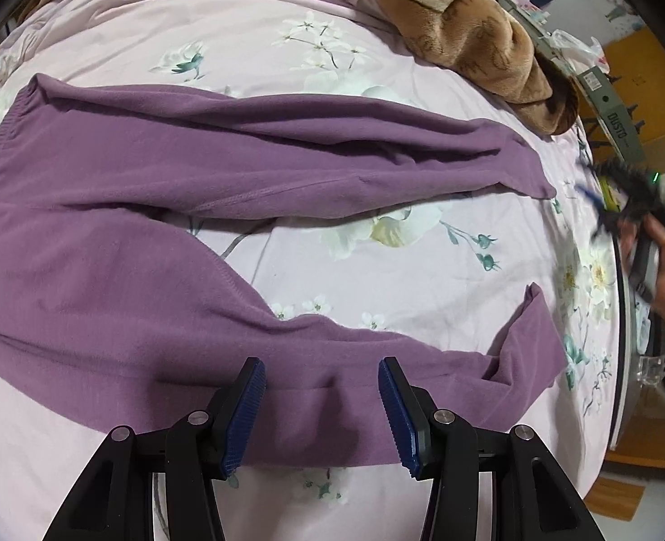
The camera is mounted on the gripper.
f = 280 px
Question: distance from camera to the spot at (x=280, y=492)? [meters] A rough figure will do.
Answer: Approx. 0.14 meters.

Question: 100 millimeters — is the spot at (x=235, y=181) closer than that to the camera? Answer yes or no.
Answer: No.

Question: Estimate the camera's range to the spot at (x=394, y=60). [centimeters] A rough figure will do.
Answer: Approx. 30 centimeters.

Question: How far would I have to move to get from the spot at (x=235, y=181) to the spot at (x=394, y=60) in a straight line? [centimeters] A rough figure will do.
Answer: Approx. 30 centimeters.

